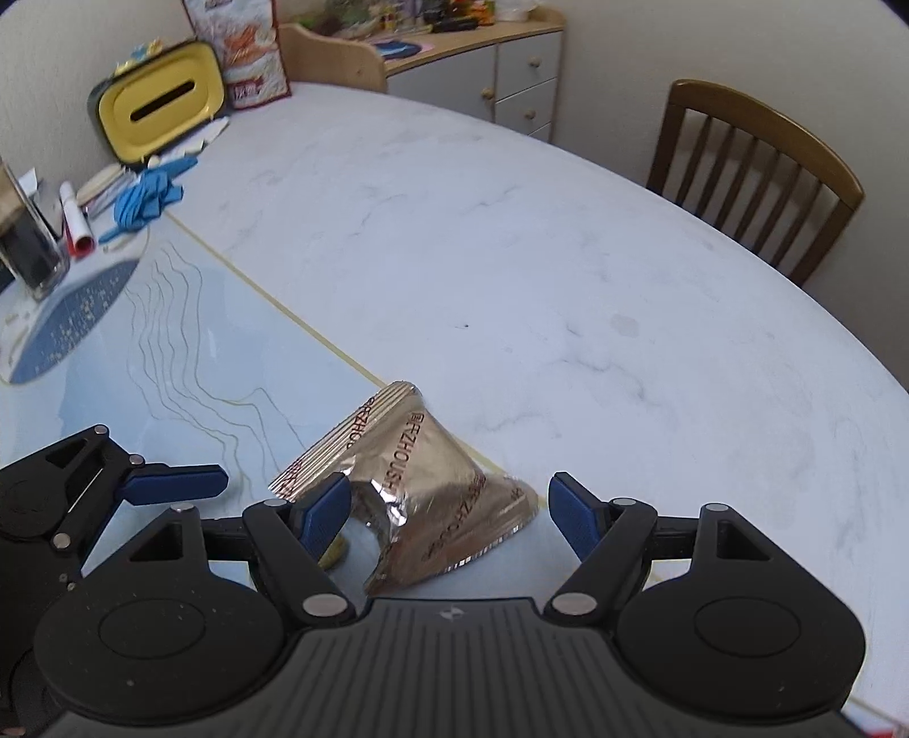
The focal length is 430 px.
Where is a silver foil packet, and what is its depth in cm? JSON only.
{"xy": [433, 508], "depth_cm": 16.5}
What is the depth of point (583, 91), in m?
0.838
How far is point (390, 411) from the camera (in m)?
0.193
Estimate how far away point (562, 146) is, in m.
1.007
